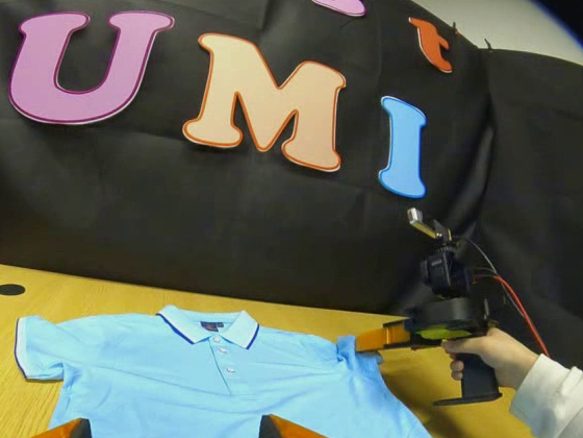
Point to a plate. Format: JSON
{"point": null}

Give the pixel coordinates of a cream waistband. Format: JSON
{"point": null}

